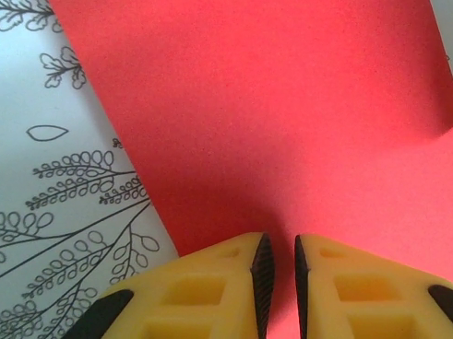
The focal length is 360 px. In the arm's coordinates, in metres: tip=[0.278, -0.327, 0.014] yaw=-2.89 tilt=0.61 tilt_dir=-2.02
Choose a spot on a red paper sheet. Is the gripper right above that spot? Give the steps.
Red paper sheet: at (255, 39)
Going straight down, the gripper lands at: (280, 249)
Error right in the picture ≈ -0.007 m
Error up in the picture ≈ 0.054 m
Picture right, in the arm's axes = (cos(yaw), sin(yaw)) = (cos(-2.89), sin(-2.89)) = (-0.969, -0.249)
Picture up, in the arm's axes = (-sin(yaw), cos(yaw)) = (0.249, -0.969)
Move = error right × picture right + error up × picture up = -0.007 × (-0.969, -0.249) + 0.054 × (0.249, -0.969) = (0.020, -0.051) m
New position = tip + move = (0.278, -0.327) + (0.020, -0.051) = (0.298, -0.378) m
Distance to move = √(0.020² + (-0.051)²) = 0.055 m
Lined up (within 0.02 m)? 0.055 ≥ 0.02, so no
